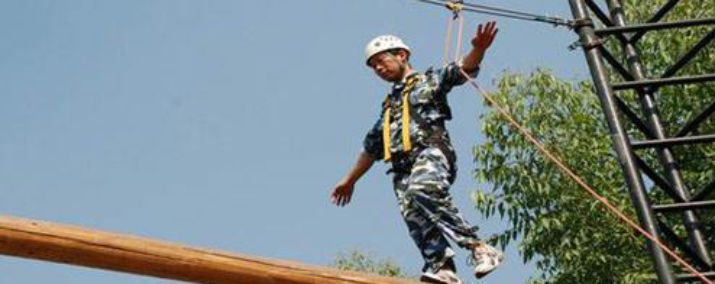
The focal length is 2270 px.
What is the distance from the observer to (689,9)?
24786 millimetres

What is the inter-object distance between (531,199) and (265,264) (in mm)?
15392

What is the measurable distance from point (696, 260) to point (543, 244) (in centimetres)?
1207

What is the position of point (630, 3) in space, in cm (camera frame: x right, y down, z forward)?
(313, -158, 2599)

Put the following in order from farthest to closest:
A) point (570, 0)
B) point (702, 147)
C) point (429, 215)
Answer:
point (702, 147)
point (570, 0)
point (429, 215)

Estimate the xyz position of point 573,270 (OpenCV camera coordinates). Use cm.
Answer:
(239, 141, 2501)

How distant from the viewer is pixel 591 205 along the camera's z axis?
24.7 meters

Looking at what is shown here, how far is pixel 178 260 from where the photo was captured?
967 centimetres

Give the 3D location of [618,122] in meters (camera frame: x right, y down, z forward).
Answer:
(1.54, -0.11, 13.34)

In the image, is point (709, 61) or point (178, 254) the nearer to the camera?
point (178, 254)

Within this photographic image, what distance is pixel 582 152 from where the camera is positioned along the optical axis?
2515 centimetres

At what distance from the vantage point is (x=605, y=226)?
2486cm

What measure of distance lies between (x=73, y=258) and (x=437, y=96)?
3.26 metres

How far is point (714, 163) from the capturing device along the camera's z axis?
923 inches

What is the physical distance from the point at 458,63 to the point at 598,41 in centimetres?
219

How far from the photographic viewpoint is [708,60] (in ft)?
79.4

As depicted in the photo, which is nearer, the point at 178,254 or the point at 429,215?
the point at 178,254

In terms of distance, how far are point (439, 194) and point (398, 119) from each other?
74cm

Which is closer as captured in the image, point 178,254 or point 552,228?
point 178,254

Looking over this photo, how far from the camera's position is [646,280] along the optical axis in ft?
78.5

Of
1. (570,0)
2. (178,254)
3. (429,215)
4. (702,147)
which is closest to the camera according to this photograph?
(178,254)

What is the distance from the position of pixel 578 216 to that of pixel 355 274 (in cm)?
1489

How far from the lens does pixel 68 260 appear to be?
9418 mm
